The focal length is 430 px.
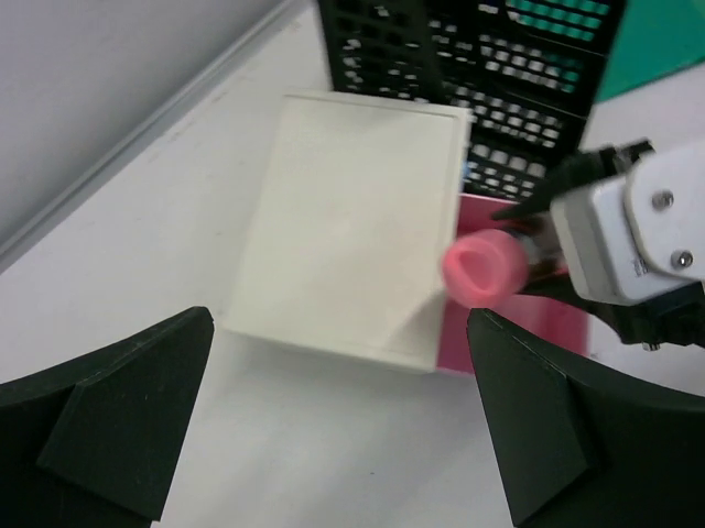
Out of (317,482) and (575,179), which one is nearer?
(575,179)

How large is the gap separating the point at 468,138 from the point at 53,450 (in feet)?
1.777

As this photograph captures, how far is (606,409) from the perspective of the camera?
0.224 ft

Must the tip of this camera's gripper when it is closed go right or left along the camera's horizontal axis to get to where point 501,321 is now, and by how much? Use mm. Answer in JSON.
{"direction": "right", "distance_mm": 48}

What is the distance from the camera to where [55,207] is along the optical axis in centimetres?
57.1

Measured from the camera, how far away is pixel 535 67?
0.546 meters

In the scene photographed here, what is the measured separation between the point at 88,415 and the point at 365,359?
25.2 cm

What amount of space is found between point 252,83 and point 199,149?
4.65 inches

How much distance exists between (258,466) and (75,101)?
491 mm

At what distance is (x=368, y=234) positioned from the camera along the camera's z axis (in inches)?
13.71

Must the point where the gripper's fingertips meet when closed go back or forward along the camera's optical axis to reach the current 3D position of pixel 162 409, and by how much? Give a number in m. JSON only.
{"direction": "back", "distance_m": 0.036}

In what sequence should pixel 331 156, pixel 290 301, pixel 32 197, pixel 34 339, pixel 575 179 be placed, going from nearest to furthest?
pixel 575 179 < pixel 290 301 < pixel 331 156 < pixel 34 339 < pixel 32 197

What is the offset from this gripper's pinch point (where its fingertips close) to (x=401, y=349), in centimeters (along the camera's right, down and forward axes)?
(4.0, 4.3, 17.3)

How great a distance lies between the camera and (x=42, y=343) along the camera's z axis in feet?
1.658

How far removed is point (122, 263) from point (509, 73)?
54.1 centimetres

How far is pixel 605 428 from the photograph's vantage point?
69 millimetres

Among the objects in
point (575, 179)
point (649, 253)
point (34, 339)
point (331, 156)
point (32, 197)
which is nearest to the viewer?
point (649, 253)

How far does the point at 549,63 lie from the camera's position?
53.0 cm

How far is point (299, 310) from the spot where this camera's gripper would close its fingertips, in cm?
19.0

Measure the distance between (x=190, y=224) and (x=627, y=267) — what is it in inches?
19.41

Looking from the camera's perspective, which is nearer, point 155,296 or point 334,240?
point 334,240

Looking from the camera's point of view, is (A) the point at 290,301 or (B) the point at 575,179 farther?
(A) the point at 290,301

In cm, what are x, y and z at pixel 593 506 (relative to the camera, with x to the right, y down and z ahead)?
(4.2, 4.2, 7.5)

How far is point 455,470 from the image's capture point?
44.1cm

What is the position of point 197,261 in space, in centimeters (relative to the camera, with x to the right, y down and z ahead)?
(-19.1, -1.0, 52.1)

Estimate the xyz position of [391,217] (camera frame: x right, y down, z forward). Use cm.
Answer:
(2.9, -4.3, 35.1)

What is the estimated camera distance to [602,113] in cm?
53.5
